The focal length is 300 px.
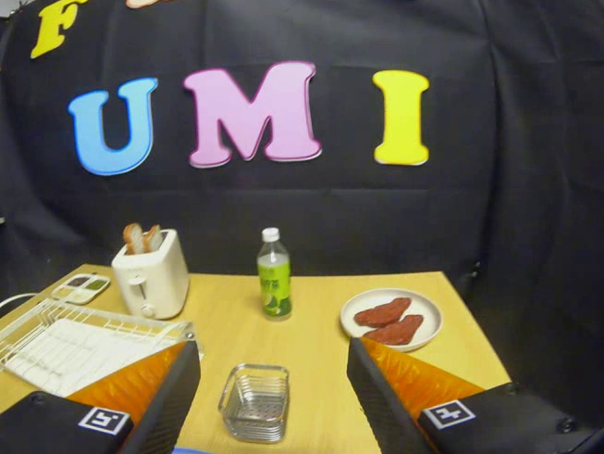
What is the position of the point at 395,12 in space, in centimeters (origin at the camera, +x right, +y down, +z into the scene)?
(29.1, -69.9, 62.5)

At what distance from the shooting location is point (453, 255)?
864 millimetres

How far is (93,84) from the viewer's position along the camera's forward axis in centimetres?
65.7

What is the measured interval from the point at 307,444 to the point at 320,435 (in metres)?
0.02

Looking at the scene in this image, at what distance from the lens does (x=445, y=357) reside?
0.41m

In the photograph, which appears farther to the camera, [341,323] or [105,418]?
[341,323]

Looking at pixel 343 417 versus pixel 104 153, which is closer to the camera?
pixel 343 417

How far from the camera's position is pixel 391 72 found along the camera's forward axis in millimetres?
688

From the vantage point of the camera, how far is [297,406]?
35.7 cm

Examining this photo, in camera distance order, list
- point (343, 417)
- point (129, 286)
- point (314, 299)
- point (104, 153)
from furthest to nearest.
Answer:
point (104, 153), point (314, 299), point (129, 286), point (343, 417)

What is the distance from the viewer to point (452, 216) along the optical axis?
822mm

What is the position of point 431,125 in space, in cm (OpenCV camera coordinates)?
(36.1, -31.4, 73.6)

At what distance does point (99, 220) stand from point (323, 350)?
0.79m

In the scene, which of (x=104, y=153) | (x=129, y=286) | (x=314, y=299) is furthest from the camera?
(x=104, y=153)

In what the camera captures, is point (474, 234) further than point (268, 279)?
Yes

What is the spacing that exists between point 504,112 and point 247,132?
0.76 meters

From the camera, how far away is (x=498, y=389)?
72 millimetres

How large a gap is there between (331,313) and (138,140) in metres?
0.71

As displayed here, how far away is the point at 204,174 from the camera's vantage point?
2.481 feet

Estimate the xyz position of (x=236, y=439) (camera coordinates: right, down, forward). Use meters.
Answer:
(-0.076, 0.317, 0.292)

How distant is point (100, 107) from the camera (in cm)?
68.1

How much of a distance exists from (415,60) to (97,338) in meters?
1.09

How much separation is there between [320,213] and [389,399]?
722mm
